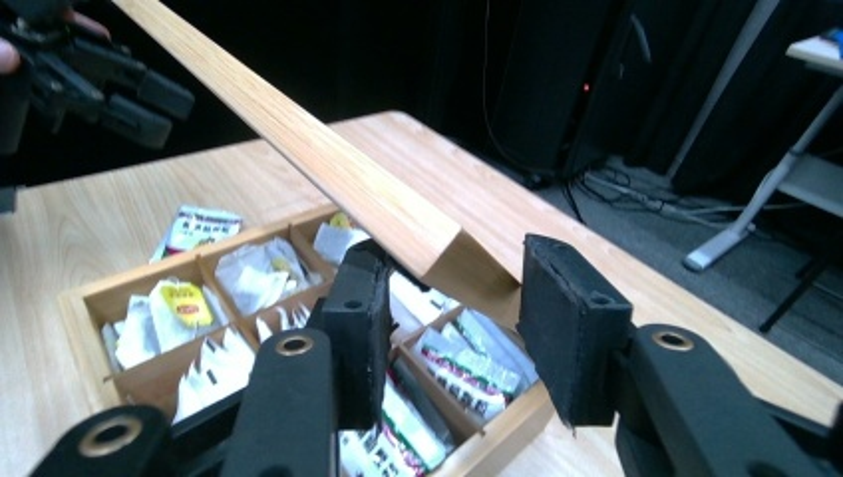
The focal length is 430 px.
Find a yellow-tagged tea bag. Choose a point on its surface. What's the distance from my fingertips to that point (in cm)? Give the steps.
Where the fingertips would meet: pixel (454, 263), depth ~ 11.2 cm
Yellow-tagged tea bag: pixel (183, 295), depth ~ 27.9 cm
Forward = object depth - fingertip depth = 27.9 - 11.2 = 16.7 cm
Right of the fingertips ~ -16.2 cm
Down from the fingertips ~ 3.0 cm
Total distance = sqrt(forward**2 + right**2 + down**2) = sqrt(16.7**2 + (-16.2)**2 + 3.0**2) = 23.5 cm
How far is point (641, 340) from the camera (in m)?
0.07
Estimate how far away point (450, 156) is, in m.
0.61
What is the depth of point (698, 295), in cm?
148.1
